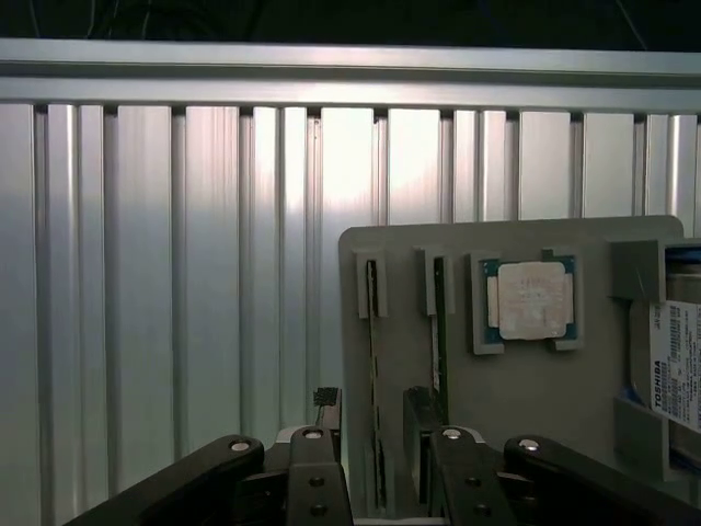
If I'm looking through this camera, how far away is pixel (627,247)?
23.9 centimeters
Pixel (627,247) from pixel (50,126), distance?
34.0 centimeters
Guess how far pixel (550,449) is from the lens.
9.9 centimeters
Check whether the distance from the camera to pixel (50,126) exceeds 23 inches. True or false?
false
